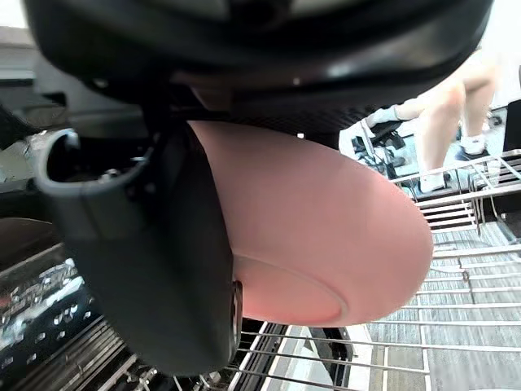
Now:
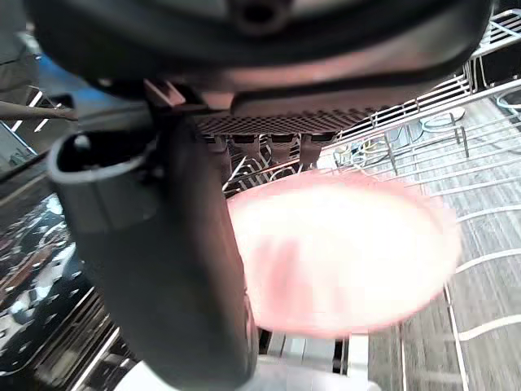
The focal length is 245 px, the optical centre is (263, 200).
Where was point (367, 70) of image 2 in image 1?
on the gripper
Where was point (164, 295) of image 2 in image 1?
on the gripper
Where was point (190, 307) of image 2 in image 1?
on the gripper
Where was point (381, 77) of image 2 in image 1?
on the gripper
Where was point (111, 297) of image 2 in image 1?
on the gripper
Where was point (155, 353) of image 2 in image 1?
on the gripper
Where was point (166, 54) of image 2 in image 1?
on the gripper
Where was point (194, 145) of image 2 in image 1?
on the gripper
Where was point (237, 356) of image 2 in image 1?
on the gripper
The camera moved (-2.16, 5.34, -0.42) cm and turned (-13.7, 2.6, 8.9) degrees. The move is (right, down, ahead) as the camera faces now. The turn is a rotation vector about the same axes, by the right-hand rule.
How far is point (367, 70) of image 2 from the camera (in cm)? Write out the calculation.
Match in image 1: it moves with the camera, so can't triangulate
Estimated depth ≈ 4.7 cm
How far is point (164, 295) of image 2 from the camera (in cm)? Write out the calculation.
Match in image 1: it moves with the camera, so can't triangulate
Estimated depth ≈ 5.9 cm
